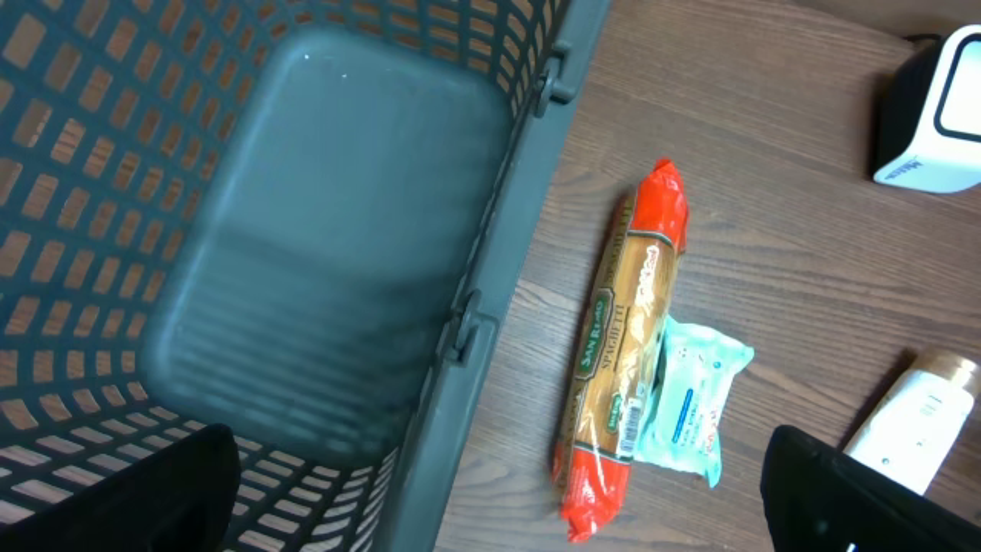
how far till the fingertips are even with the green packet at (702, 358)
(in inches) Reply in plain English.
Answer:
In the gripper's forward direction, the gap from the tips to the green packet at (702, 358) measures 11.0 inches.
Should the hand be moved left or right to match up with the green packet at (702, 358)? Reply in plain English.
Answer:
The green packet at (702, 358) lies to the gripper's right.
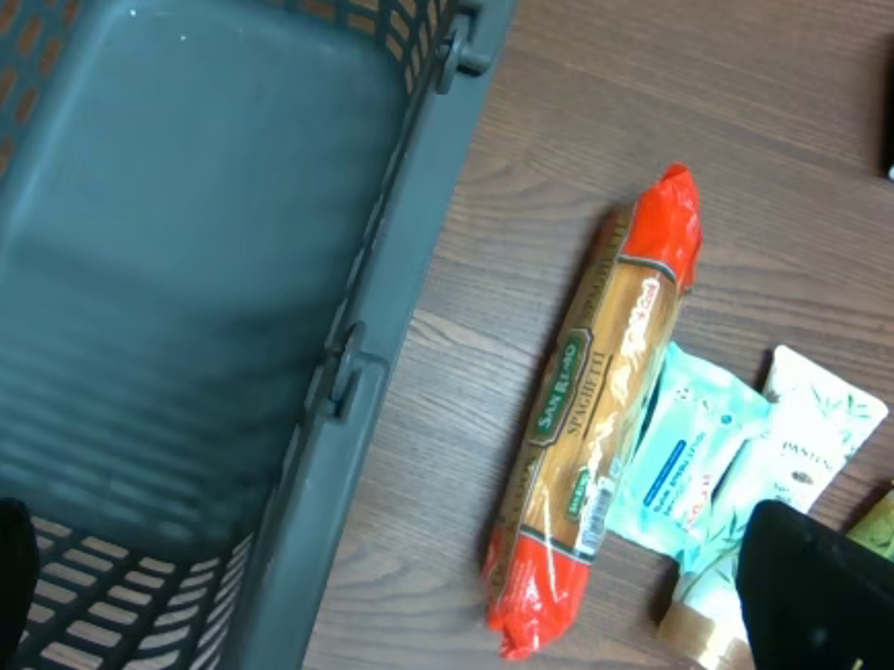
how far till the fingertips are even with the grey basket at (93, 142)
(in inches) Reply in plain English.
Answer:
In the gripper's forward direction, the gap from the tips to the grey basket at (93, 142) measures 14.7 inches.
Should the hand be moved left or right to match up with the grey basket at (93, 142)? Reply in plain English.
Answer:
The grey basket at (93, 142) lies to the gripper's left.
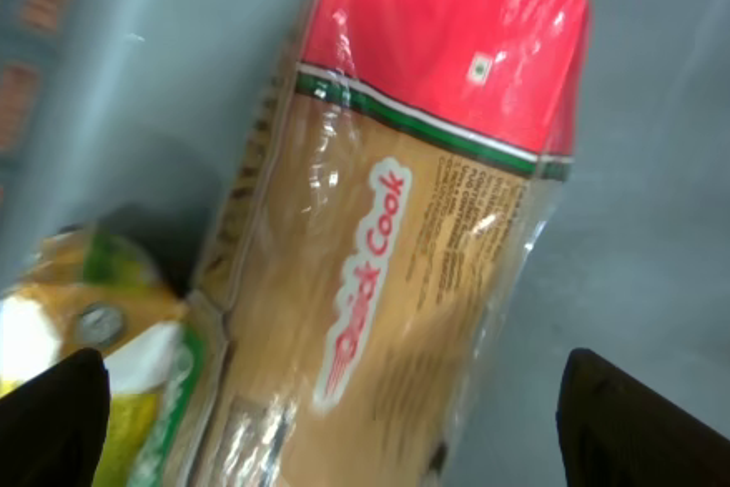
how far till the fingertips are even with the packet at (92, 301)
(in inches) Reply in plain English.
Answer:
In the gripper's forward direction, the gap from the tips to the packet at (92, 301) measures 1.1 inches.
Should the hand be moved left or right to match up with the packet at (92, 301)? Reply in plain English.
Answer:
The packet at (92, 301) lies to the gripper's left.
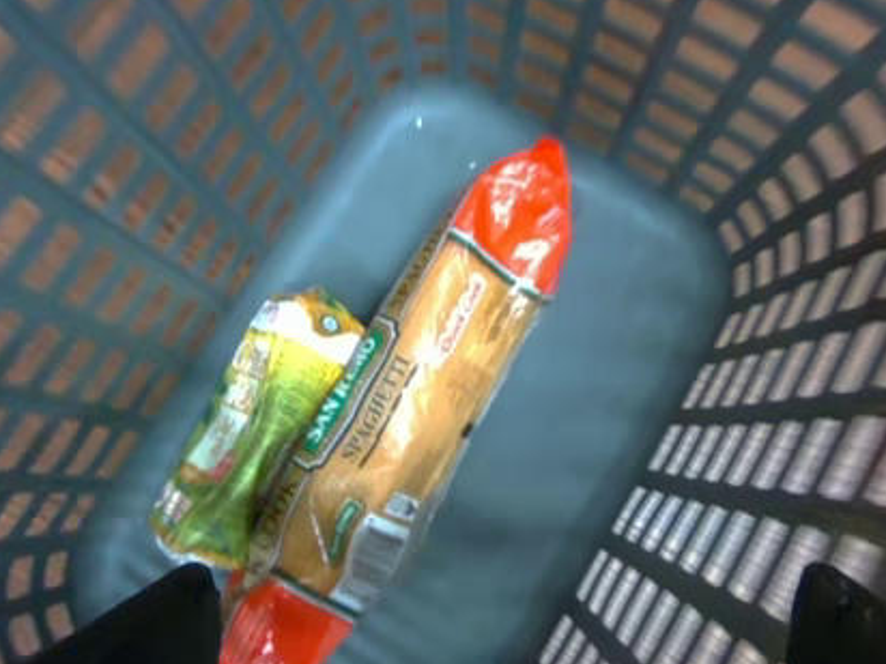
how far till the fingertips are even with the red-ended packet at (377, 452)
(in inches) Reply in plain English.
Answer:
In the gripper's forward direction, the gap from the tips to the red-ended packet at (377, 452) measures 7.9 inches.
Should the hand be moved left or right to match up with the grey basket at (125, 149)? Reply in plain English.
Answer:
The grey basket at (125, 149) lies to the gripper's left.
